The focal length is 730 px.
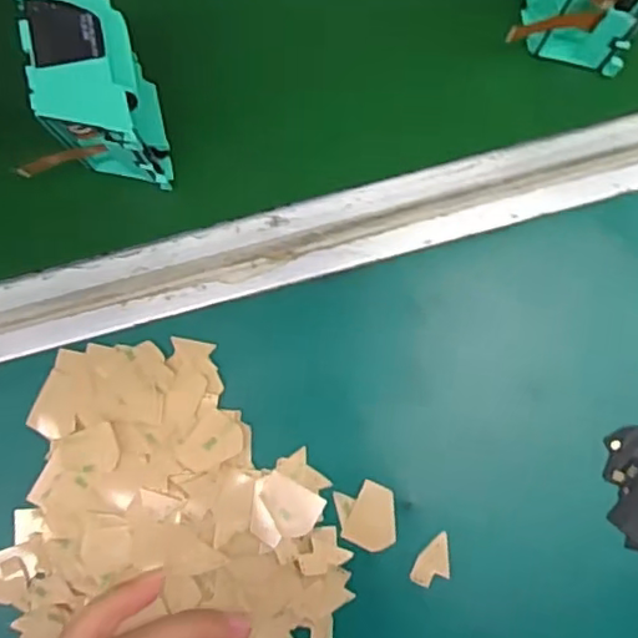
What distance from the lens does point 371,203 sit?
362mm

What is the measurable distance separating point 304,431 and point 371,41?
23.6cm

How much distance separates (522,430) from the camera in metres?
0.348

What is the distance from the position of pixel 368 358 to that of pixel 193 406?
87 millimetres

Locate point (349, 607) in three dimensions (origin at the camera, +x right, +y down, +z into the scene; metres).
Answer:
(0.014, 0.135, 0.338)

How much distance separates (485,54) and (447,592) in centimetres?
30.8

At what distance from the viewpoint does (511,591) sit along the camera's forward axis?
0.339 m

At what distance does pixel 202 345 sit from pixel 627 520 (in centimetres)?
21.9

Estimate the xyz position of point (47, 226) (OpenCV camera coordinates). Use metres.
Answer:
(-0.144, -0.049, 0.389)

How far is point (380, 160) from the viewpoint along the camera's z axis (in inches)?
18.05

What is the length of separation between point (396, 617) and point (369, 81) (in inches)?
11.83

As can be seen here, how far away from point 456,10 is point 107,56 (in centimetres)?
22.7

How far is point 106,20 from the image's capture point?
0.991ft

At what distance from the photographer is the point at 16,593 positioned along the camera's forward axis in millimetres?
341

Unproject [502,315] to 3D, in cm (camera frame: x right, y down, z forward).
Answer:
(9.0, -0.2, 35.4)

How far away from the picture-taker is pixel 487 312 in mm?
354

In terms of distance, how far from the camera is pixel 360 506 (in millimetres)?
344

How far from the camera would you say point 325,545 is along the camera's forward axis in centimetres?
33.8
